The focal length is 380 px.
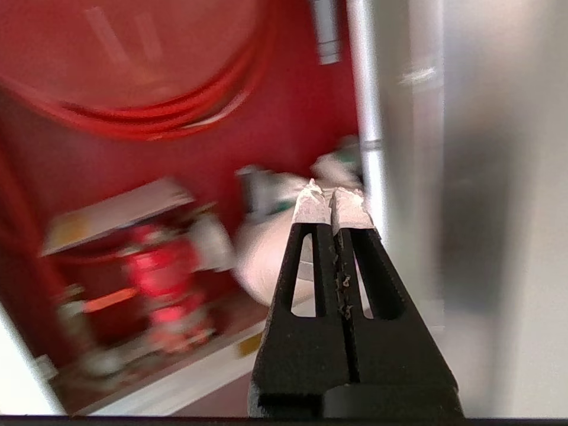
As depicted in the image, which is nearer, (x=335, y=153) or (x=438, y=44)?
(x=438, y=44)

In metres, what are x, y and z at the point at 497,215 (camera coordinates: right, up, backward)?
(0.260, -0.003, -0.456)

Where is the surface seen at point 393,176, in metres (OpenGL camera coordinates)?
(0.186, 0.063, -0.649)

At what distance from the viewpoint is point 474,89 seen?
1.409 ft

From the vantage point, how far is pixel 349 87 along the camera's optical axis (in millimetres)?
743

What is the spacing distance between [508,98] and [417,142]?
17.2 cm

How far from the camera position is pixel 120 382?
640mm

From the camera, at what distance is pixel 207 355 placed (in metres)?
0.64

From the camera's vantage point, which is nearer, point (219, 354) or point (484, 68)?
point (484, 68)

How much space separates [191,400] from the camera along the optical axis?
64.6cm

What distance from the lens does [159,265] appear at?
602 mm

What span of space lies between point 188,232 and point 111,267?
15.5 cm

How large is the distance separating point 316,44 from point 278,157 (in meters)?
0.22

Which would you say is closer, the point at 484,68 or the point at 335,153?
the point at 484,68

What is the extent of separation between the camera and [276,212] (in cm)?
68.9

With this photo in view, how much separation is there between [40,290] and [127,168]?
0.750 feet

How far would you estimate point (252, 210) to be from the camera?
693 millimetres
